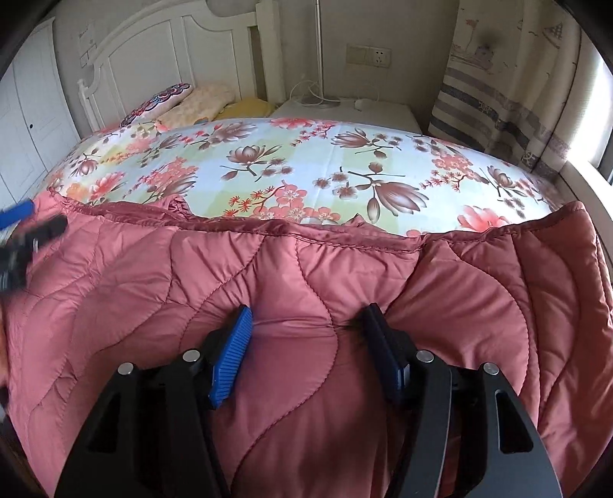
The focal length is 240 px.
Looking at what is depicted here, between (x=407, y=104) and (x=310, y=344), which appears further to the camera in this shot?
(x=407, y=104)

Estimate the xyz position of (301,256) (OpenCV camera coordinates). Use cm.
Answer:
(-0.3, 0.1, 11.7)

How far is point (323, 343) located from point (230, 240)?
7.3 cm

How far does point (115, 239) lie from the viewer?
0.16 m

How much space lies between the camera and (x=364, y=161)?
0.25 m

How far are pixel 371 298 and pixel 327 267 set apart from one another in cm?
2.7

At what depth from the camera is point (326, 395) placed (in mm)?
96

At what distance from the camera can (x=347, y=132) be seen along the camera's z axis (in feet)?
0.97

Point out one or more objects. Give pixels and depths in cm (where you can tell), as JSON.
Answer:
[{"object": "white headboard", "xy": [161, 49]}, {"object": "rose-pink quilted coat", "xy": [291, 291], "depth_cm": 11.7}, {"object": "flowered bedsheet", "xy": [306, 161], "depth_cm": 25.1}]

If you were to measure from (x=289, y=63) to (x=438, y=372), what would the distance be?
109.3 centimetres

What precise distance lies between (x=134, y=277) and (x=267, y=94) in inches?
40.03

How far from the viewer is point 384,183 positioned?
0.731 ft

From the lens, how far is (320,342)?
0.373 feet

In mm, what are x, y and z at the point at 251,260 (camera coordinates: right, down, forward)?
(-30, 4, 123)

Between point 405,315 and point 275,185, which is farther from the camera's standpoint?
point 275,185

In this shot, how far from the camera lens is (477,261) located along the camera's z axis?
111 millimetres

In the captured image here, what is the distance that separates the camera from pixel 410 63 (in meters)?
0.65
